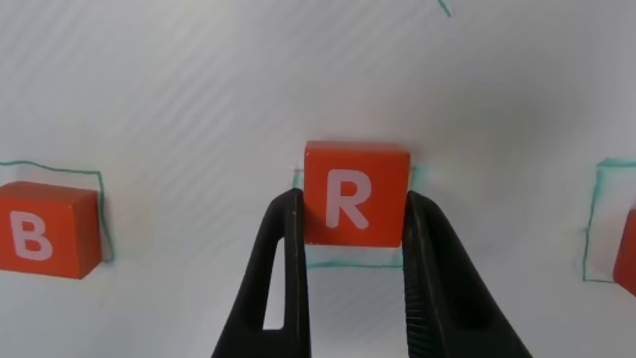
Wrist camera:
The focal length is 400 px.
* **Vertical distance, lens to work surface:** 5.4 inches
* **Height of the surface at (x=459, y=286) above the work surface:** 2.2 inches
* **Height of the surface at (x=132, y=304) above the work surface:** 0.0 inches
